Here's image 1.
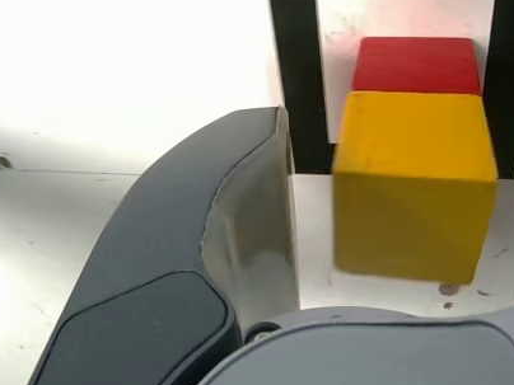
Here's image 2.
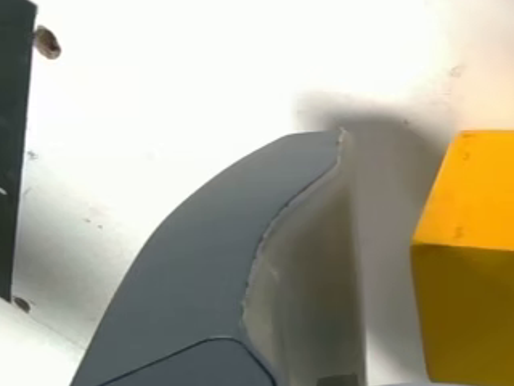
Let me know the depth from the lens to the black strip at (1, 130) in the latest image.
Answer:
0.210 m or so.
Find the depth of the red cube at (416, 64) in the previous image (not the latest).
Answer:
It's roughly 0.162 m from the lens.
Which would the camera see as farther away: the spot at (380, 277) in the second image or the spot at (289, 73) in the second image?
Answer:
The spot at (380, 277) in the second image is further away.
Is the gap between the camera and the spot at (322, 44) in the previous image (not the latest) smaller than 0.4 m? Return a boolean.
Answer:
true
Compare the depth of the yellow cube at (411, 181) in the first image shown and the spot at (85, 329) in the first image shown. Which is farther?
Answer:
That's the yellow cube at (411, 181) in the first image shown.
